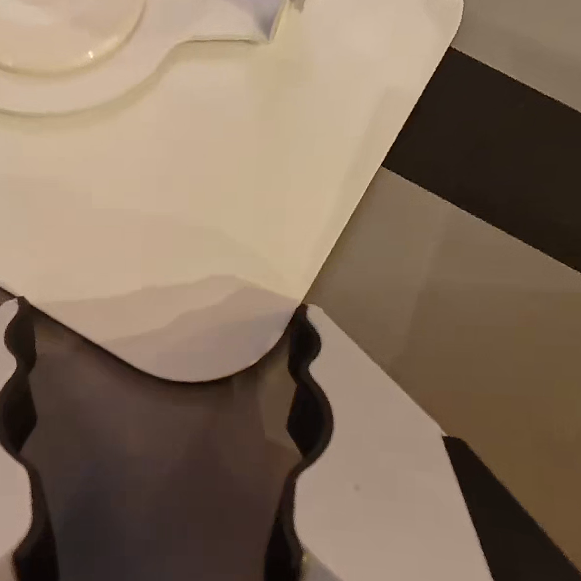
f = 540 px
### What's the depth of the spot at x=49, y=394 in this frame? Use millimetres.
134mm.

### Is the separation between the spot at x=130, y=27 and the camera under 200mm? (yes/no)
Yes.

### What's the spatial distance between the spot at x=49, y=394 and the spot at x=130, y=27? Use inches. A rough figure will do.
4in.

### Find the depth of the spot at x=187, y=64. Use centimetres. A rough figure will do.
17cm.

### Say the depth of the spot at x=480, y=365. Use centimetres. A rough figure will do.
17cm.

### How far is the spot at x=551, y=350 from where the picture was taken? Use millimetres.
173mm.

